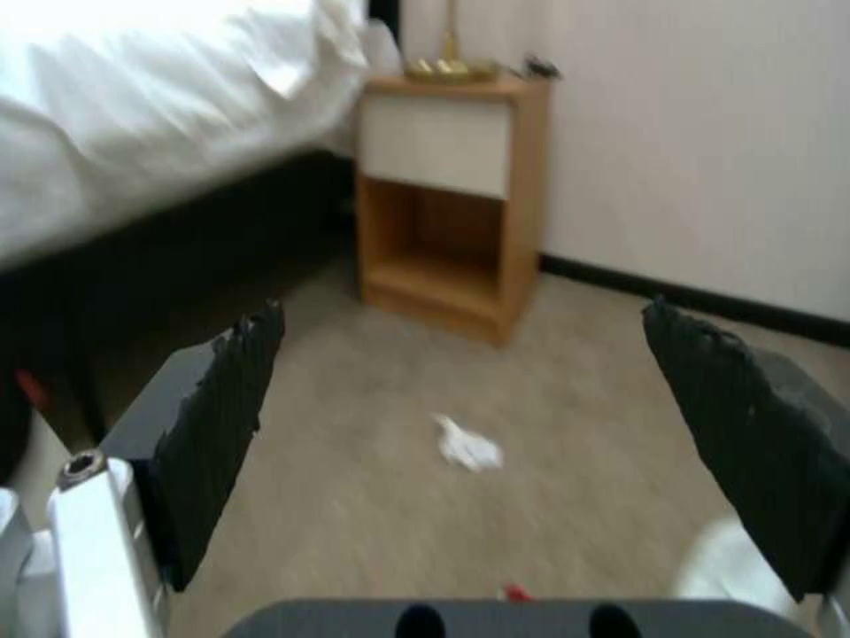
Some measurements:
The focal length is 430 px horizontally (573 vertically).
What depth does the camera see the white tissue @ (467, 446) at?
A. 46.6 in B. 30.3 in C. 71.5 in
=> B
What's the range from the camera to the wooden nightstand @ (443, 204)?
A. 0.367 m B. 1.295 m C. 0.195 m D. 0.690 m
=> B
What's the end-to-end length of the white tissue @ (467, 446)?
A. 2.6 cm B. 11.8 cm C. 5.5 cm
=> B
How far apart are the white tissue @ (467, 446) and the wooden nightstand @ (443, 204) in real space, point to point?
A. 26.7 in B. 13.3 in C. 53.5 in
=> A
